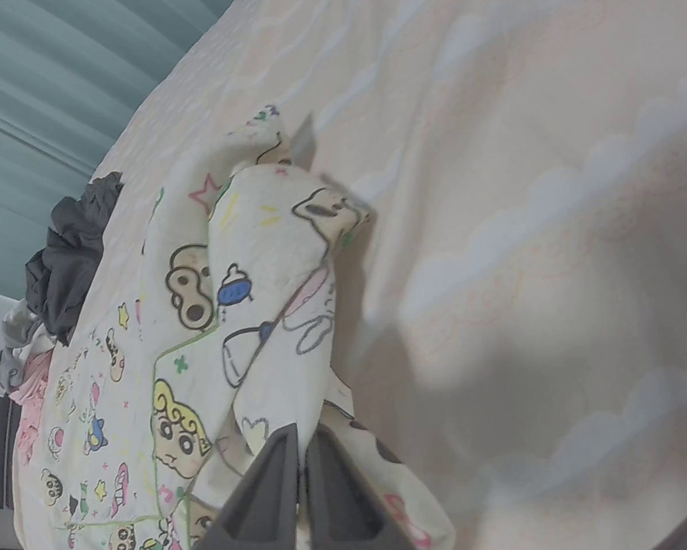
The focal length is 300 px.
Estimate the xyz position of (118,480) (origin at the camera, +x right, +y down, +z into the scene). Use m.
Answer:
(-0.192, 0.188, 0.187)

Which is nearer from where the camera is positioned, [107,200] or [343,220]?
[343,220]

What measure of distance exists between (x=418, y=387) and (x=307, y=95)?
0.211 metres

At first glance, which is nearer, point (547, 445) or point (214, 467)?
point (547, 445)

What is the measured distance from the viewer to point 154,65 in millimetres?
963

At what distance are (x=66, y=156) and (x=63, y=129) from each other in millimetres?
151

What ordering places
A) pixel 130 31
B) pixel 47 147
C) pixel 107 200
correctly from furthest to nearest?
pixel 47 147 → pixel 130 31 → pixel 107 200

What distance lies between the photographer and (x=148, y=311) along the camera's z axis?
0.122 m

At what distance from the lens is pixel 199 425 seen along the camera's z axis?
0.111 m

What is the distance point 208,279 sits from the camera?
12.2 centimetres

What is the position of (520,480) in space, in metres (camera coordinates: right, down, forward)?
(0.059, 0.065, 0.079)

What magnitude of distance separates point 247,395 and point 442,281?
0.280 ft

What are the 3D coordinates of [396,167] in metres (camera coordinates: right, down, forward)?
(0.026, -0.050, 0.136)

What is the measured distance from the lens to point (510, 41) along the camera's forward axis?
0.330 feet

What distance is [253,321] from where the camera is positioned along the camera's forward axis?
0.351ft

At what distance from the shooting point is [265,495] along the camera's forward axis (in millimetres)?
57

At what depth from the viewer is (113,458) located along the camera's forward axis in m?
0.204

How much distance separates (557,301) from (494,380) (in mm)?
34

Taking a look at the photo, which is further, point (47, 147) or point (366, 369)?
point (47, 147)

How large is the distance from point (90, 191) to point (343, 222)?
0.675 metres

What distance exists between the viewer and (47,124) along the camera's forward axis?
898 millimetres

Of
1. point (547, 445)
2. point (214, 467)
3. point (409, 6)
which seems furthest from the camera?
point (409, 6)

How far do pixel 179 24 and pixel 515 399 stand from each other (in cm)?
149.9
